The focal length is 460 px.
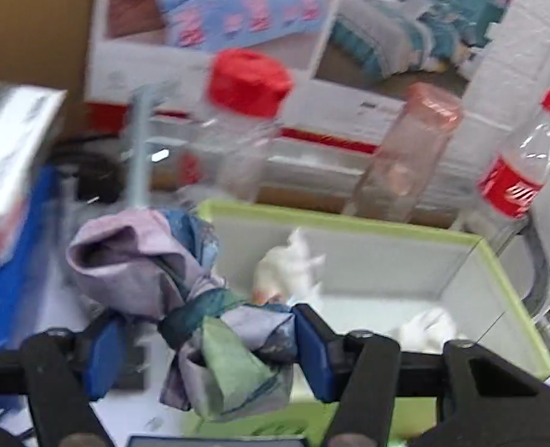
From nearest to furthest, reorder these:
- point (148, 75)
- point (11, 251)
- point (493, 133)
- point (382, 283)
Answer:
point (11, 251)
point (148, 75)
point (382, 283)
point (493, 133)

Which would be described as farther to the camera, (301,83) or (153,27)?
(301,83)

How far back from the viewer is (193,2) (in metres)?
0.345

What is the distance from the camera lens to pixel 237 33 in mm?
375

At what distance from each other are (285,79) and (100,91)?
7.28 inches

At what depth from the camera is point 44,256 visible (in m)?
0.313

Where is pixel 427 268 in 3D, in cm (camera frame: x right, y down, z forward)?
(14.8, 4.4, 42.5)

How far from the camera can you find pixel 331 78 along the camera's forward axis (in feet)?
1.421

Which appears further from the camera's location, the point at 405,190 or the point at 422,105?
the point at 405,190

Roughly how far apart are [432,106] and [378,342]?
28.7 cm

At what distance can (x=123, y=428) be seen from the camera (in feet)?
0.880

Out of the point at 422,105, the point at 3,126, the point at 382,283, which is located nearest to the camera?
the point at 3,126

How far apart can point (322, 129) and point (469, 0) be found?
212 mm

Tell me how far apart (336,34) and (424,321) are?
0.268 meters

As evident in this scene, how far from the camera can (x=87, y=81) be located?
1.211 feet

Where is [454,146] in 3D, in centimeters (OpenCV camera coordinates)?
(23.2, -9.5, 55.1)

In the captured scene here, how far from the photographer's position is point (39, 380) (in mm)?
71

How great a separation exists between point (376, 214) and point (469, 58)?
0.714 feet

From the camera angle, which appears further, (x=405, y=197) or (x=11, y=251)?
(x=405, y=197)

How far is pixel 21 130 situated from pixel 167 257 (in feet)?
0.693

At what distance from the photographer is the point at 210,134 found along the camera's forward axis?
0.307 metres

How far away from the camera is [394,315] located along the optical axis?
0.427 meters

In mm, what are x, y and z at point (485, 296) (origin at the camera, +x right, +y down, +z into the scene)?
(198, 69, 396)
